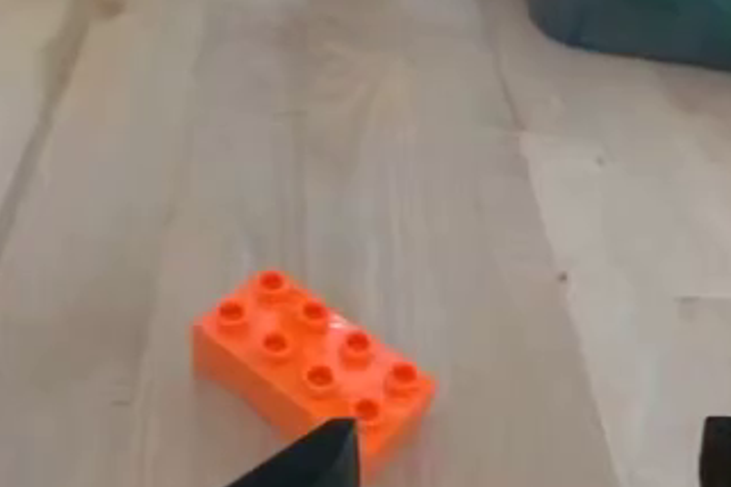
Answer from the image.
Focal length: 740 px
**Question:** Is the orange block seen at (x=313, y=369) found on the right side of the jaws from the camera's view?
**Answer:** no

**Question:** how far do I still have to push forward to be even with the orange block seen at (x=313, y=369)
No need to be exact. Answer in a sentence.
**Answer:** Counting only the direction the gripper points, the orange block seen at (x=313, y=369) is ahead of the jaw tips by 8 centimetres.

